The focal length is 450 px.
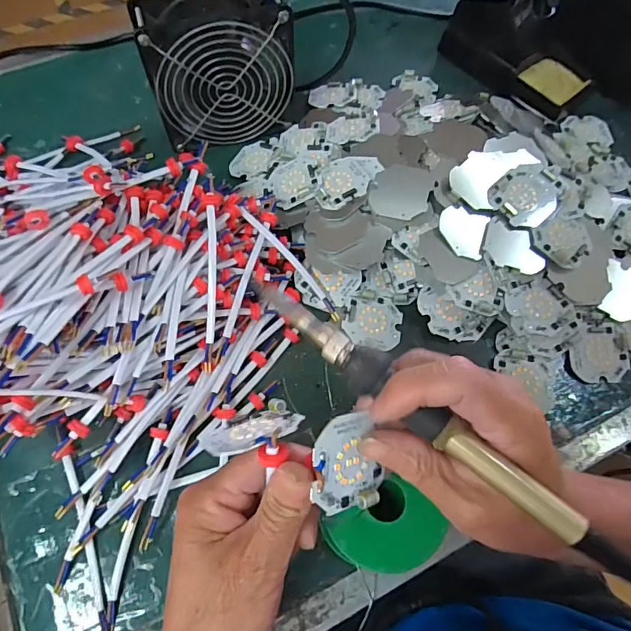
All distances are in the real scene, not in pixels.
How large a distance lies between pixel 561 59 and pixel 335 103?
9.61 inches

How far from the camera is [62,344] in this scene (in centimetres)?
27.7

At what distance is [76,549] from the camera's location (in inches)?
11.39

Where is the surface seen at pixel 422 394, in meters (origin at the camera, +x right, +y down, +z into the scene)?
(0.043, 0.031, 0.179)

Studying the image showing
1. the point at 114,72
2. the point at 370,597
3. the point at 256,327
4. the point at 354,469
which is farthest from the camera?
the point at 114,72

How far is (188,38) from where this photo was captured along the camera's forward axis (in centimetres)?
34.0

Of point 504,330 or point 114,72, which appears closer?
point 504,330

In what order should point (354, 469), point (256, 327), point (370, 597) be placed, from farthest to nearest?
1. point (256, 327)
2. point (370, 597)
3. point (354, 469)

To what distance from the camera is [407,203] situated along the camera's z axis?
35.8cm

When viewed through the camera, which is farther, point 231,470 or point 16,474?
point 16,474

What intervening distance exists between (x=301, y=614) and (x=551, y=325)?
0.868 feet

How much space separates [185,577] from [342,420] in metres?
0.10

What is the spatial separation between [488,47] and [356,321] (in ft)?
1.06

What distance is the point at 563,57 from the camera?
0.47 metres

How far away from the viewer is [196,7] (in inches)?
13.53

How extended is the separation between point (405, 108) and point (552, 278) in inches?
8.44

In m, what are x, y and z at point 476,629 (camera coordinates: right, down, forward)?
(0.117, 0.229, 0.328)

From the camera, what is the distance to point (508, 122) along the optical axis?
0.41 metres

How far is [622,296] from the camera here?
363 mm

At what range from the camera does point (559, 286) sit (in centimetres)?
34.8

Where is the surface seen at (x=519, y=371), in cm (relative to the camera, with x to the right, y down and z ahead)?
(15.5, 4.2, 34.2)

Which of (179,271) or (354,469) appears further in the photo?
(179,271)

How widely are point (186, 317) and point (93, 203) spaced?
0.334ft
